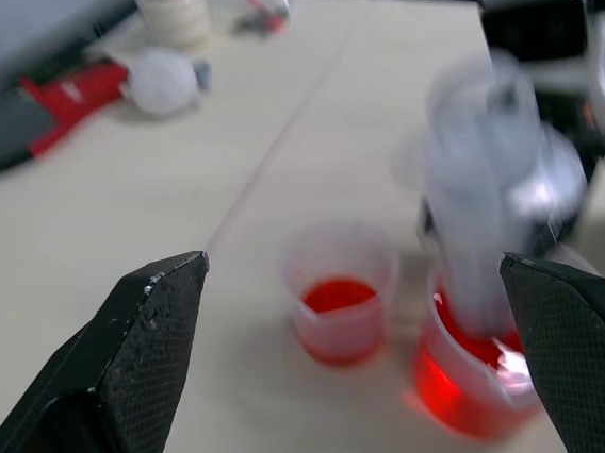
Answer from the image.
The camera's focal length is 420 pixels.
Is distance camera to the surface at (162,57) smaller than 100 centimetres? Yes
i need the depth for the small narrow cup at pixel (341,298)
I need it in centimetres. 30.6 centimetres
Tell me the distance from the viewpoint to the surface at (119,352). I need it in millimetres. 61 millimetres
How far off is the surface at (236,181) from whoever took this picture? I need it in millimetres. 439 millimetres
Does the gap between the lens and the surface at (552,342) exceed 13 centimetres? No
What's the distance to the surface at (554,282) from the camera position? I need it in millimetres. 78 millimetres
